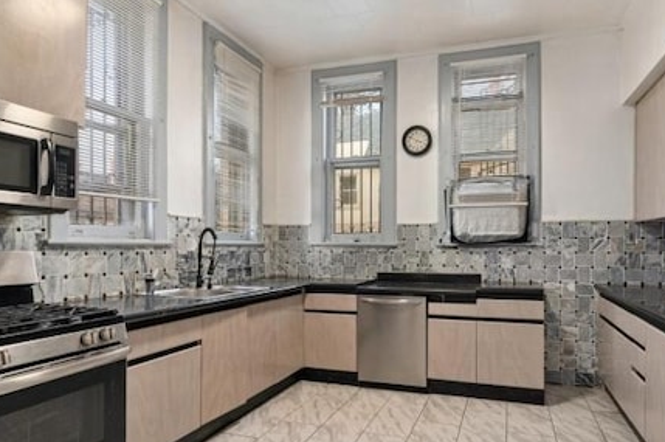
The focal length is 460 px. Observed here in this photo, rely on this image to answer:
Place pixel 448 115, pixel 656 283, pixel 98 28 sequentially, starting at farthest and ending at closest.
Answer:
pixel 448 115, pixel 656 283, pixel 98 28

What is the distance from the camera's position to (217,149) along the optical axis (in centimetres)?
393

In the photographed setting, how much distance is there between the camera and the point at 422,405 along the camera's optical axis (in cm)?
324

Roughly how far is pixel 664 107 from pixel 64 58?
3353 mm

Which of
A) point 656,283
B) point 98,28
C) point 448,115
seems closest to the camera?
point 98,28

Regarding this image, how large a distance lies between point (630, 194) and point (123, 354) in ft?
12.2

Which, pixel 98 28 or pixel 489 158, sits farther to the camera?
pixel 489 158

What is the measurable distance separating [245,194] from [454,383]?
2441 millimetres

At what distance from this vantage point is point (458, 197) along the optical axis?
3937 mm

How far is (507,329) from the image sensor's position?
3300mm

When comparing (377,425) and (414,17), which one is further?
(414,17)

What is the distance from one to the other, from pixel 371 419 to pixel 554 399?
1423 mm

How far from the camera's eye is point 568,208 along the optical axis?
374 cm

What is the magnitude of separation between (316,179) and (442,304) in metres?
1.80

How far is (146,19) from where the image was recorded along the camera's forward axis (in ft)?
10.5

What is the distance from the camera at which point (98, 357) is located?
1880 mm

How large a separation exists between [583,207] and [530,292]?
984 mm

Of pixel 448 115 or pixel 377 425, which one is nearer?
pixel 377 425

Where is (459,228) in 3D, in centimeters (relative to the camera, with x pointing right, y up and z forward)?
(110, -7, 392)

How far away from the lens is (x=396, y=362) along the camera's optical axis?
3.57 m

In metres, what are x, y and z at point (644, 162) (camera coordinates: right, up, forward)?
(2.29, 0.43, 3.27)

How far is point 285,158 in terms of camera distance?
15.5 ft

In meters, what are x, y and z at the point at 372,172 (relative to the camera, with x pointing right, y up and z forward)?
(0.40, 0.45, 4.44)
